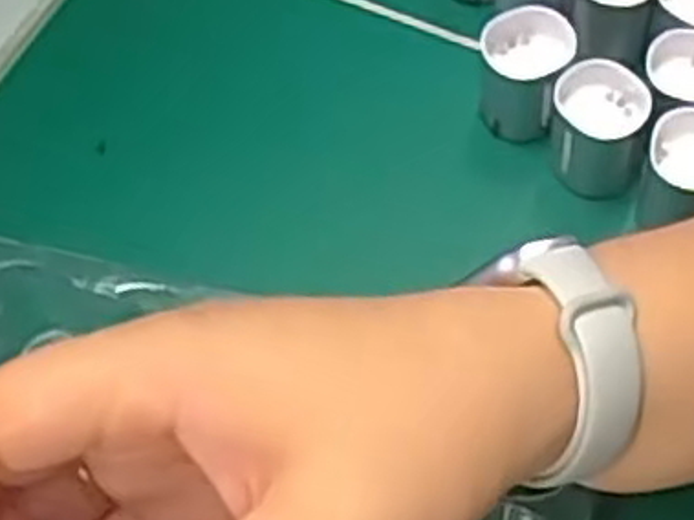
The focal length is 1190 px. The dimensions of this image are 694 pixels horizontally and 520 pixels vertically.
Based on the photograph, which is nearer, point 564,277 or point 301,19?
point 564,277

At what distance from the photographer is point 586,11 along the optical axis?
39.0cm

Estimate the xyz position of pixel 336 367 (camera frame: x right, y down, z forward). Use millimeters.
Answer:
(-2, 22, 248)

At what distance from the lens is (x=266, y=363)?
24.6 centimetres

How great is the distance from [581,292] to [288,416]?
0.239 ft

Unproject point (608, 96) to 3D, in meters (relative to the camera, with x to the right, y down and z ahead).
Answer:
(0.085, -0.054, 0.384)

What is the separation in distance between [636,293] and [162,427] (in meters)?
0.114

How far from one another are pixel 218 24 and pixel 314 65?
0.045m

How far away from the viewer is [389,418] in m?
0.245

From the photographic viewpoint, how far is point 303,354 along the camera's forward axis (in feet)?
0.817

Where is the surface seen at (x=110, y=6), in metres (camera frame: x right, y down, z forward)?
(-0.101, -0.110, 0.541)

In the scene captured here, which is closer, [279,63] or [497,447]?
[497,447]

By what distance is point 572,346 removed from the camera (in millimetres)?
261

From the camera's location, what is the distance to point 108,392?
237mm

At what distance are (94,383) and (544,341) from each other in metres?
0.095

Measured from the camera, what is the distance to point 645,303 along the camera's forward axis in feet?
0.904

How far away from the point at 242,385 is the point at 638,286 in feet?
0.323

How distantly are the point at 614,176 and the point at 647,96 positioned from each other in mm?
28

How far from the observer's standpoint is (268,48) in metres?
0.547

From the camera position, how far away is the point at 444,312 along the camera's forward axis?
0.265 metres
